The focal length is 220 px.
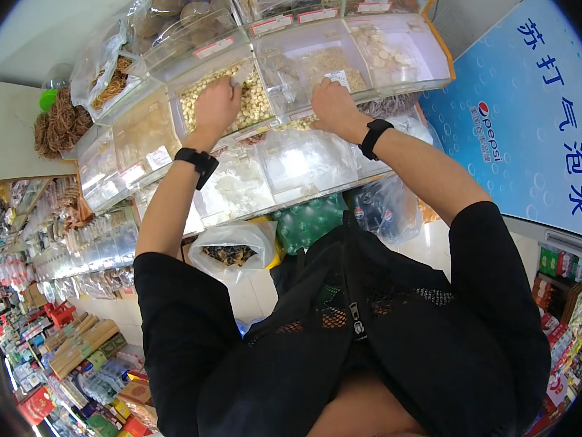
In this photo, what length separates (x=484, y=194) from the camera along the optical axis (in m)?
0.197

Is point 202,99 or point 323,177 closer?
point 202,99

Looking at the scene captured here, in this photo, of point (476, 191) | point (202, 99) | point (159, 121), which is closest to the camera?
point (476, 191)

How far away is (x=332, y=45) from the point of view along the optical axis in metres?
0.470

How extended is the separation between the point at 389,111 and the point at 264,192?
50.8 cm

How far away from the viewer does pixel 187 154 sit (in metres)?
0.324

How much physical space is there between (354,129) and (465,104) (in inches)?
26.59

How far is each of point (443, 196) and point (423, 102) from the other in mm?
970

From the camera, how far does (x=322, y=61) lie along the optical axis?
1.497ft

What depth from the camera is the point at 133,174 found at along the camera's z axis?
491mm

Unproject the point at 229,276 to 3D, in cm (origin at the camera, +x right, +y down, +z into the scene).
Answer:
(-23.6, 22.4, 82.5)

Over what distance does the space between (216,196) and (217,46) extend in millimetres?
527

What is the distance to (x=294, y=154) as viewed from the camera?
0.742m

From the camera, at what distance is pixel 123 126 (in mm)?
457

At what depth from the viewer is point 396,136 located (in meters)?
0.271

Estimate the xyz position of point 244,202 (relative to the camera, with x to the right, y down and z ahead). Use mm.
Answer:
(-164, -55, 781)

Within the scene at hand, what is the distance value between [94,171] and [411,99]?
3.496 feet

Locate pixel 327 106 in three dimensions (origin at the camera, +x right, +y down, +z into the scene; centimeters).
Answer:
(6.5, -19.9, 35.8)

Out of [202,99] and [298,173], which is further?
[298,173]

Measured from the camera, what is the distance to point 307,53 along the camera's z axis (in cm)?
45.0

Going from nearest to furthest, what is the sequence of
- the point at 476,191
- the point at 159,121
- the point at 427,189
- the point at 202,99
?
the point at 476,191
the point at 427,189
the point at 202,99
the point at 159,121

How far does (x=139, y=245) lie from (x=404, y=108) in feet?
2.514

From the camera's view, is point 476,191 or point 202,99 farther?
point 202,99
